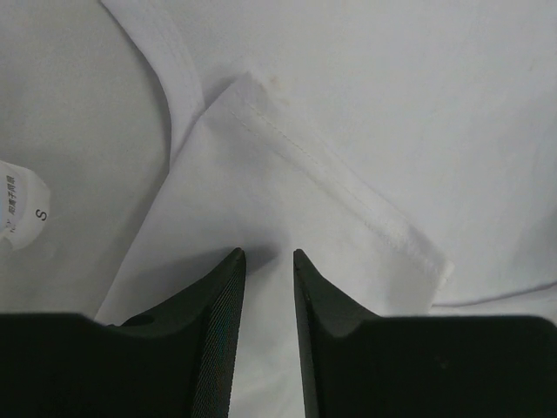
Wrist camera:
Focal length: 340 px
the depth at the surface at <460, 179>? Give it in centimetres. A rough figure will do. 20
Find the distance between the surface at <238, 15> and the camera. Give it in centimetres. A rough figure will do. 12
Say how far the surface at <426, 131> is from the surface at <165, 126>. Give it in centimetres. A rough figure will do. 13
Depth estimate for the surface at <395, 116>, please. Give it in centimetres. A rough figure will do. 17
Which is nearer in depth, the surface at <165, 126> or the surface at <43, 380>? surface at <43, 380>
Has the surface at <426, 131> got more than 12cm of space between it and the camera? Yes.
